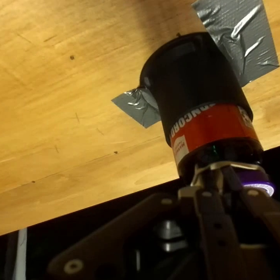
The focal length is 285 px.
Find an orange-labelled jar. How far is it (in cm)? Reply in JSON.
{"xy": [215, 122], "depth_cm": 21.8}
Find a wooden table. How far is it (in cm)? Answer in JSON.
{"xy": [28, 98], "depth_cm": 27.5}
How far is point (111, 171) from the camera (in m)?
0.439
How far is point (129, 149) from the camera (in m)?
0.394
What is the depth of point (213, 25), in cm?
24.3
